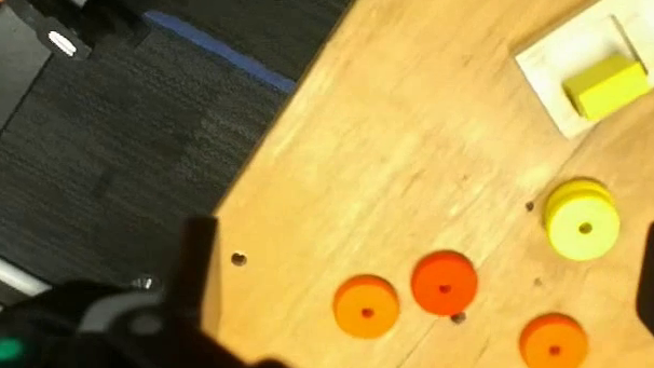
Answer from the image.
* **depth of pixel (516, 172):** 44 cm
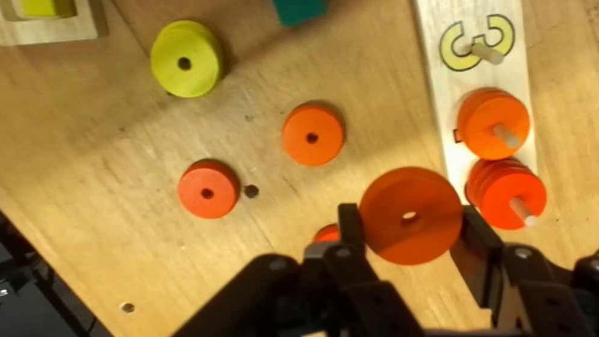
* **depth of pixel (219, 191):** 28 cm
